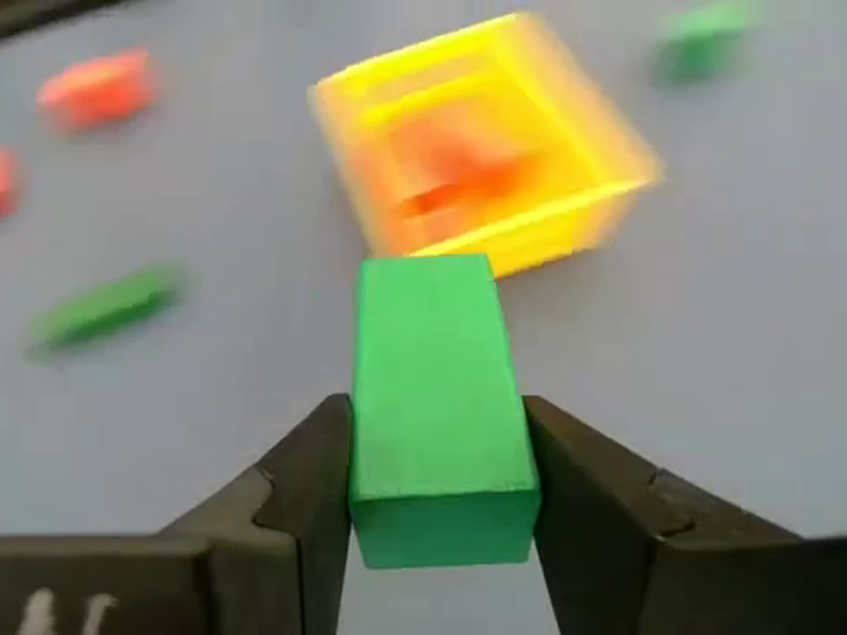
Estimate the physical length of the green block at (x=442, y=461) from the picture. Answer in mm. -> 62 millimeters
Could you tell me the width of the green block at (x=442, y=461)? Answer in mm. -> 29 millimeters
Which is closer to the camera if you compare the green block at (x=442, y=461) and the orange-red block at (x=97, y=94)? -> The green block
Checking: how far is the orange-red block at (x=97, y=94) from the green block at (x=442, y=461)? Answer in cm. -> 45.0 centimeters
